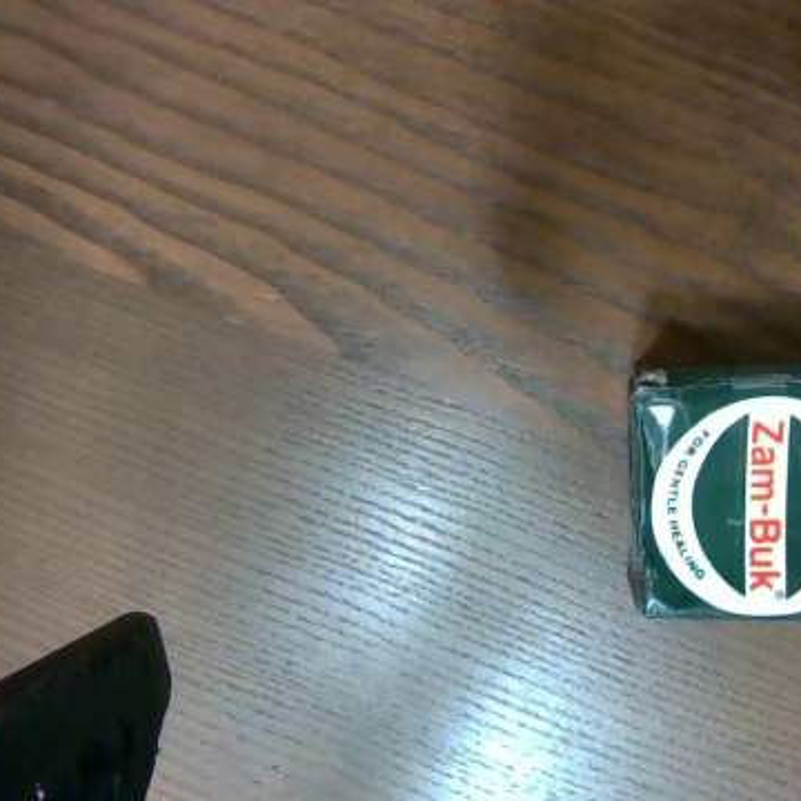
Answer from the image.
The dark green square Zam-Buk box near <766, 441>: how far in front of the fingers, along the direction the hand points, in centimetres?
8.0 centimetres.

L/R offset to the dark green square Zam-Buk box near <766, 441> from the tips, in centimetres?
6.2 centimetres to the right.

